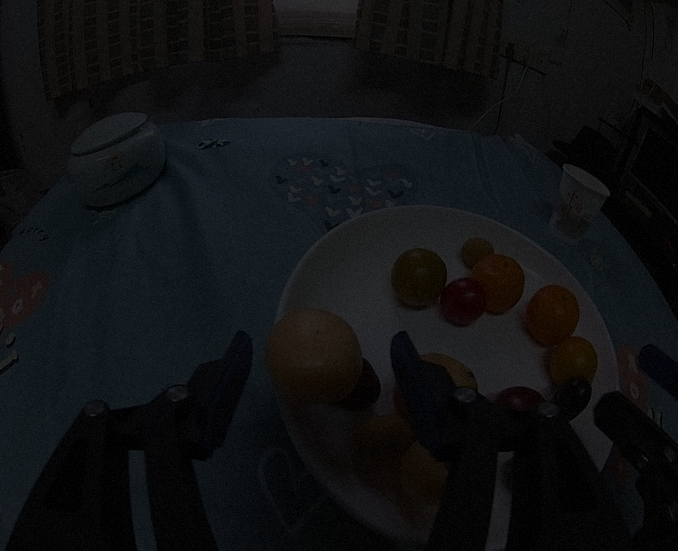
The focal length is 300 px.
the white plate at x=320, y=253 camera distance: 19.6 cm
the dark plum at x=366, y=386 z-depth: 14.2 cm
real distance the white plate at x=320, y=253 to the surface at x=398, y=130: 32.7 cm
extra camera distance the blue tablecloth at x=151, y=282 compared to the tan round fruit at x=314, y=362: 8.7 cm
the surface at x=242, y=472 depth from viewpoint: 12.7 cm
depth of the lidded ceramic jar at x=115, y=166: 23.7 cm
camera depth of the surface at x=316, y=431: 12.8 cm
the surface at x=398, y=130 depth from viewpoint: 42.1 cm
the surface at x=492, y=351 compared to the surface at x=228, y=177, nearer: the surface at x=492, y=351
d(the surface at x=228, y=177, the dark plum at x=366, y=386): 26.8 cm
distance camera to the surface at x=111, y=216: 25.4 cm
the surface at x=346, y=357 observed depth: 12.1 cm
